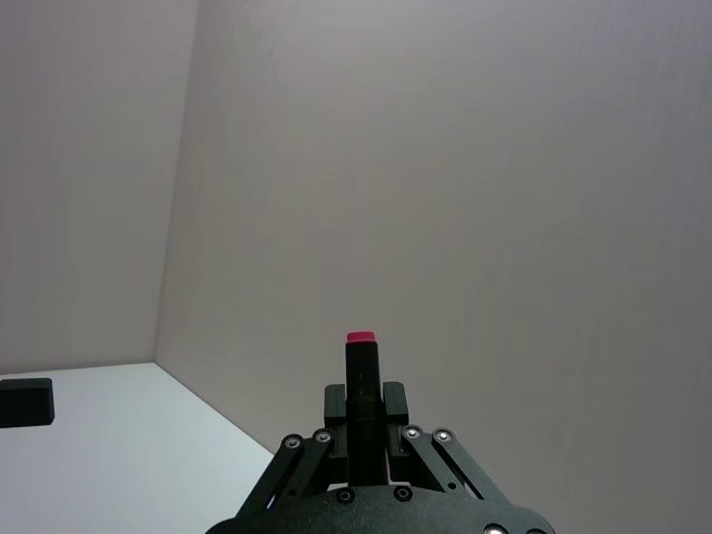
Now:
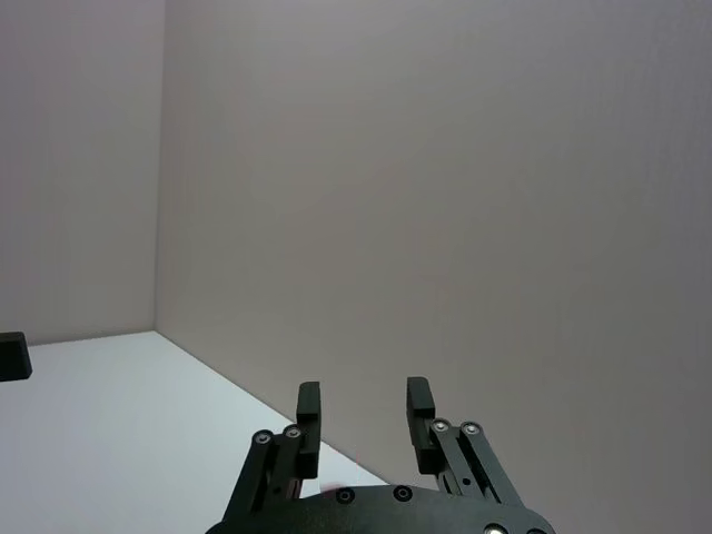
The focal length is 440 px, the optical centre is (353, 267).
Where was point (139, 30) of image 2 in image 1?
[161, 72]
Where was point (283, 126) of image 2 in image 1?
[294, 170]
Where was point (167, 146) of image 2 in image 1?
[179, 181]
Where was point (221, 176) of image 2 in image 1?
[231, 213]
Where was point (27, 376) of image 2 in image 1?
[49, 422]
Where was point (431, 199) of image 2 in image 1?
[435, 251]
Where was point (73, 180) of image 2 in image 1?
[86, 210]
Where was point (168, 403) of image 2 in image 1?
[164, 438]
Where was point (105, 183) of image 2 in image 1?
[116, 214]
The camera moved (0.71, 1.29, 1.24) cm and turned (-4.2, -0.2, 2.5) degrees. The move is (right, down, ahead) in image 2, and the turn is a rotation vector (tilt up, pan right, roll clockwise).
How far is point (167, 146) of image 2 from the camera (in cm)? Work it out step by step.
In image 1: (179, 181)
Lens distortion: small
Corrected for the turn = (179, 181) rotated by (4.2, 0.2, -2.5) degrees = (174, 155)
Disparity in y = 155 - 146 = 9 px, too small to triangulate
Depth by eye ≈ 76.7 cm
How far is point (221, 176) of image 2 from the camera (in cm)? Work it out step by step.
In image 1: (231, 213)
Lens distortion: small
Corrected for the turn = (231, 213) rotated by (4.2, 0.2, -2.5) degrees = (228, 185)
Disparity in y = 185 - 176 = 9 px, too small to triangulate
Depth by eye ≈ 64.5 cm
